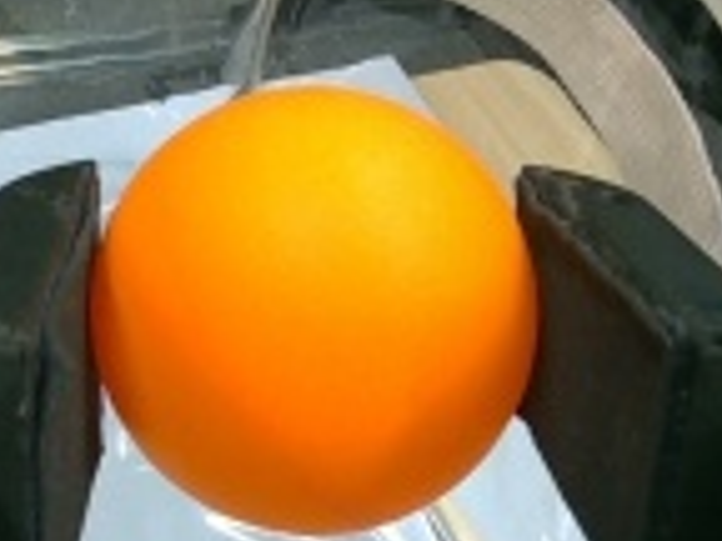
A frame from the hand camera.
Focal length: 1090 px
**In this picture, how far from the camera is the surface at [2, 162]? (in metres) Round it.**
About 0.42 m.

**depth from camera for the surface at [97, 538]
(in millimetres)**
It's roughly 343 mm from the lens.

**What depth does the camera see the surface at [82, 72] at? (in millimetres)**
Looks like 382 mm.

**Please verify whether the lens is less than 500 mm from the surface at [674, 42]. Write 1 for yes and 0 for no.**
1

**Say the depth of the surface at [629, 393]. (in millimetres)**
78 mm.

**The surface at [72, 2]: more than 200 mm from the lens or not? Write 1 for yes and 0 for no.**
1

